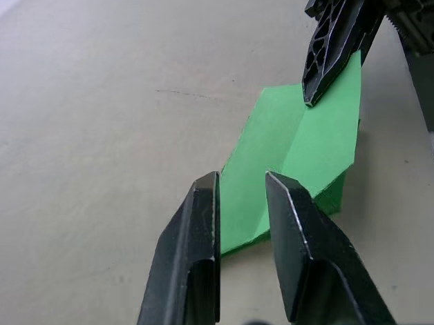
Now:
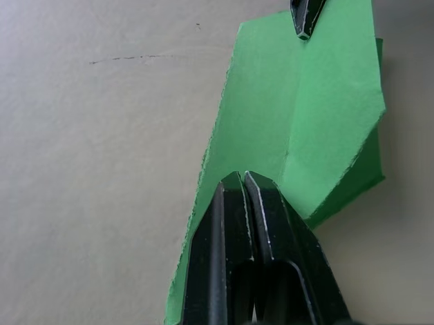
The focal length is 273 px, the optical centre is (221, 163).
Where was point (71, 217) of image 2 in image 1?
[128, 190]
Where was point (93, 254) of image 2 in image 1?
[139, 217]
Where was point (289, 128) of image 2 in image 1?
[285, 165]
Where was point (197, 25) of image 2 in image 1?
[233, 81]
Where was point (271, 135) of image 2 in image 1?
[272, 167]
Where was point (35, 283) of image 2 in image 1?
[98, 226]
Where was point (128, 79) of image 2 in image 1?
[181, 108]
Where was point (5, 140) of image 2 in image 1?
[92, 130]
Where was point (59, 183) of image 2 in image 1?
[123, 167]
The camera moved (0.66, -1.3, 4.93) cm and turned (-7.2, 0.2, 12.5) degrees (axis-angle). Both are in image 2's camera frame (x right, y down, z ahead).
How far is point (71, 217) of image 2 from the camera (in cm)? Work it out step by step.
In image 1: (128, 190)
Lens distortion: small
Corrected for the turn = (128, 190) rotated by (7.2, -0.2, -12.5) degrees = (132, 175)
Parallax in x = 132 − 71 = 61 px
Pixels from centre = 132 − 221 = -89 px
Depth = (focal length × move right − pixels from centre × move ahead) ÷ parallax = (273 × 0.66 − (-89) × 4.93) ÷ 61 = (180.18 − (-438.77)) ÷ 61 = 618.95 ÷ 61 = 10.1 cm
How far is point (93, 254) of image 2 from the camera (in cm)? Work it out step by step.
In image 1: (139, 217)
Lens distortion: small
Corrected for the turn = (139, 217) rotated by (7.2, -0.2, -12.5) degrees = (149, 198)
Parallax in x = 149 − 93 = 56 px
Pixels from centre = 149 − 221 = -72 px
Depth = (focal length × move right − pixels from centre × move ahead) ÷ parallax = (273 × 0.66 − (-72) × 4.93) ÷ 56 = (180.18 − (-354.96)) ÷ 56 = 535.14 ÷ 56 = 9.6 cm
